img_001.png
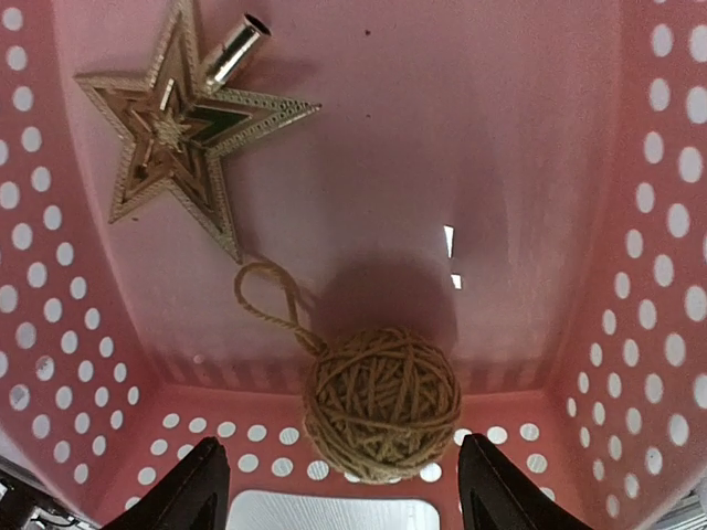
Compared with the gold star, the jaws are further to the right in the image.
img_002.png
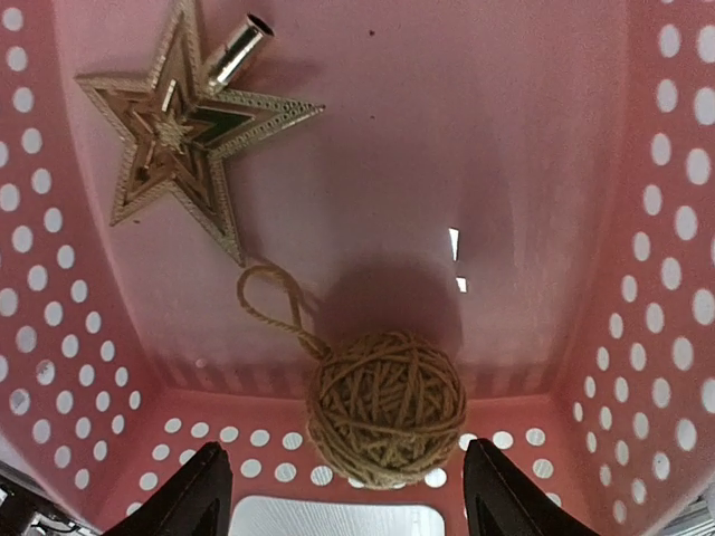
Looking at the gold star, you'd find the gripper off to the right in this shot.
